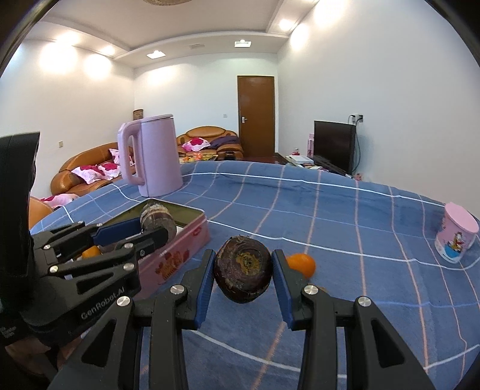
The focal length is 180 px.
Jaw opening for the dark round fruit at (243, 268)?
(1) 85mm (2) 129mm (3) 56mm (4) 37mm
(4)
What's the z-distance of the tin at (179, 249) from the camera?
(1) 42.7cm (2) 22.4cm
(2)
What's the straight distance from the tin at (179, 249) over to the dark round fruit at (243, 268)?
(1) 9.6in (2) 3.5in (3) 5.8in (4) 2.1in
(3)
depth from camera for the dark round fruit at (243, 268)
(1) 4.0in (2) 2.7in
(1)
